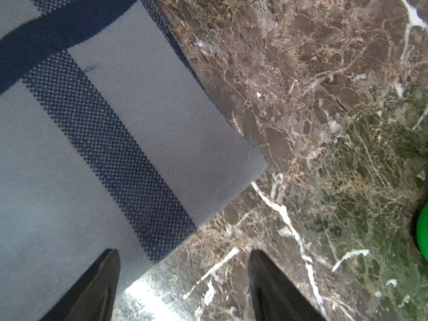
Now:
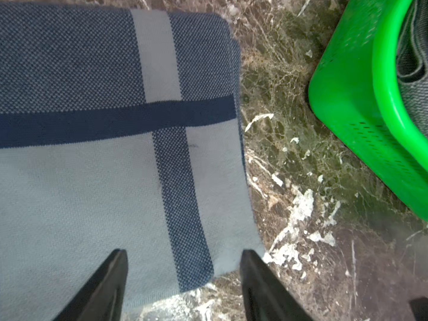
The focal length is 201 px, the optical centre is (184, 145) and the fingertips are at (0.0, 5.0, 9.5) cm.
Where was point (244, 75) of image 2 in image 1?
[339, 203]
